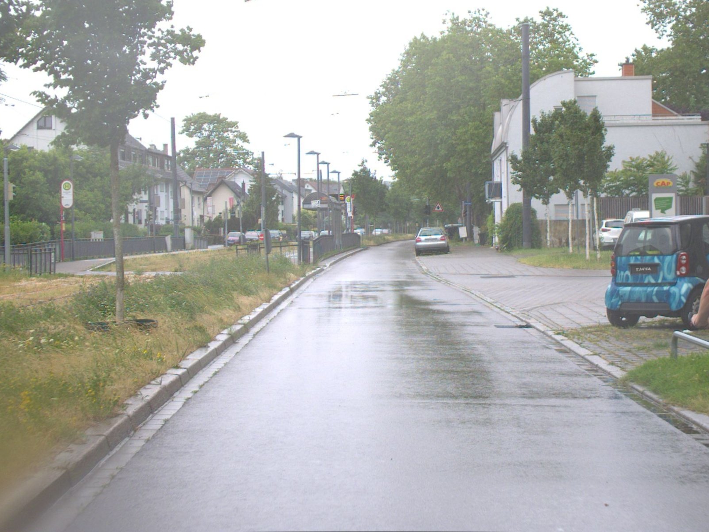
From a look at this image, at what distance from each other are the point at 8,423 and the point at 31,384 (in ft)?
5.96

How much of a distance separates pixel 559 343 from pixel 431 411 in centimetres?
728

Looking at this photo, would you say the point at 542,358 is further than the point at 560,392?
Yes

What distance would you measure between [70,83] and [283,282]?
16.3 m

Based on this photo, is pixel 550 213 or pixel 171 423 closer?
pixel 171 423

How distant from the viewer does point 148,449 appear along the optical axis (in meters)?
10.0

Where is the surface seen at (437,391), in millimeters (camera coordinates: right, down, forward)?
(757, 1133, 13821)

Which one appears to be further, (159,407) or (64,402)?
(159,407)

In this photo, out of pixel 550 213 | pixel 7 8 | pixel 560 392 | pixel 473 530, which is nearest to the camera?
pixel 473 530

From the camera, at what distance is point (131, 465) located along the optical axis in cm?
958

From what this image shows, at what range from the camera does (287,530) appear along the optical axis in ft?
24.9

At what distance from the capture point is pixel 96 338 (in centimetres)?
1565

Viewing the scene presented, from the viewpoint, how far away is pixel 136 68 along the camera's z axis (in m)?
17.6

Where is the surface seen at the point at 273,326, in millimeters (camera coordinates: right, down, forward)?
(-1199, 879, 22391)

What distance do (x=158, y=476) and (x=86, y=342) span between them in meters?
6.34

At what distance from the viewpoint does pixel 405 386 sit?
47.2 ft

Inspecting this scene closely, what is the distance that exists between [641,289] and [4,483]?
14.3 meters

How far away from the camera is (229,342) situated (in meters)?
17.9

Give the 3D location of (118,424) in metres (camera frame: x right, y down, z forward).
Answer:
(-1.65, 1.10, 10.59)

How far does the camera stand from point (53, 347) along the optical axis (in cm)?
1582

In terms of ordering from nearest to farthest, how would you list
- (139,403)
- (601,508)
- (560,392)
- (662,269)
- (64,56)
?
(601,508) → (139,403) → (560,392) → (64,56) → (662,269)

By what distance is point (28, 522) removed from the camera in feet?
23.7

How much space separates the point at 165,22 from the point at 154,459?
349 inches
